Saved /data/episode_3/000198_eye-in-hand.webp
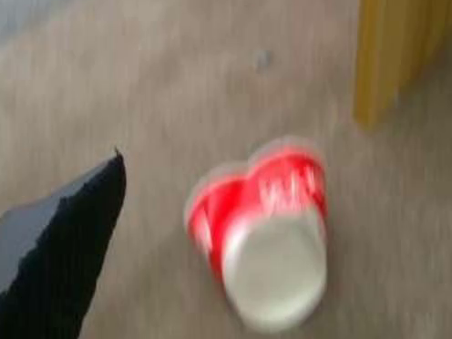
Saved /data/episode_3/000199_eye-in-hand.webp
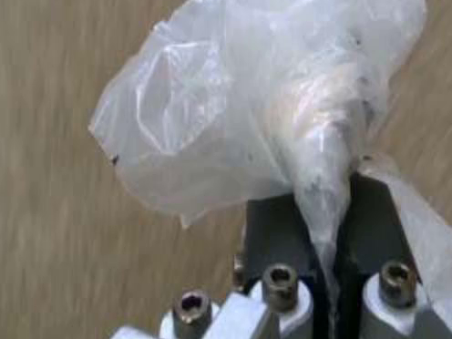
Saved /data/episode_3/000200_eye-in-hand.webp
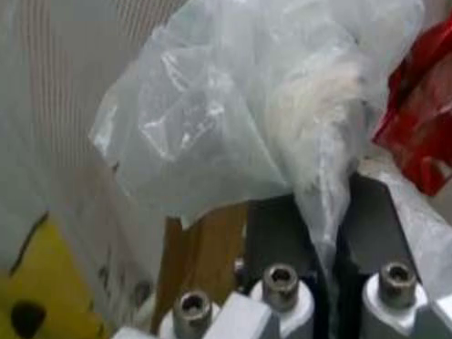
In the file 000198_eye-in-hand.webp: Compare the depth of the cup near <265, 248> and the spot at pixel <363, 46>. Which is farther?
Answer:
the spot at pixel <363, 46>
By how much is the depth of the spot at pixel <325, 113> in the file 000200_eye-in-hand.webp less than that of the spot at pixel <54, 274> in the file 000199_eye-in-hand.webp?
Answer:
4.5 cm
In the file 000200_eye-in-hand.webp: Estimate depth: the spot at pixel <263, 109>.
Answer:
roughly 11.4 cm
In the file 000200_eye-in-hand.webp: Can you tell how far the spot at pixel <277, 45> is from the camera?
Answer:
roughly 11.4 cm
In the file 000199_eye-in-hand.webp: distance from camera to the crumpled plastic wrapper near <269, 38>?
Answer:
roughly 11.0 cm
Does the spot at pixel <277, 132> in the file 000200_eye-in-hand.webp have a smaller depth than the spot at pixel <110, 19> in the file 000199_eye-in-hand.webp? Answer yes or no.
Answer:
yes
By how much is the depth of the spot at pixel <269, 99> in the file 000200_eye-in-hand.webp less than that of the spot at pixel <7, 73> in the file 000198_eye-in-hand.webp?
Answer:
59.3 cm
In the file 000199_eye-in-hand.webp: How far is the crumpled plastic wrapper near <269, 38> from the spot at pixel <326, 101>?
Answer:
roughly 1.9 cm
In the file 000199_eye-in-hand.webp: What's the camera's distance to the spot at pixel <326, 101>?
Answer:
roughly 10.5 cm
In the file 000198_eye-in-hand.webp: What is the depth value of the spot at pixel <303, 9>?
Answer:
roughly 70.8 cm
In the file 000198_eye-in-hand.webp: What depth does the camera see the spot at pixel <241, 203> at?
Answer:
roughly 38.9 cm
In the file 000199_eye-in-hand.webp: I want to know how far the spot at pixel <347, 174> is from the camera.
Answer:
roughly 10.6 cm
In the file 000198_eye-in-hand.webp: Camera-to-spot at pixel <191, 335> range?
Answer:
roughly 40.4 cm
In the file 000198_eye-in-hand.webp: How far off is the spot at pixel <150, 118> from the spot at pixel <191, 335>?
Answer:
roughly 26.2 cm
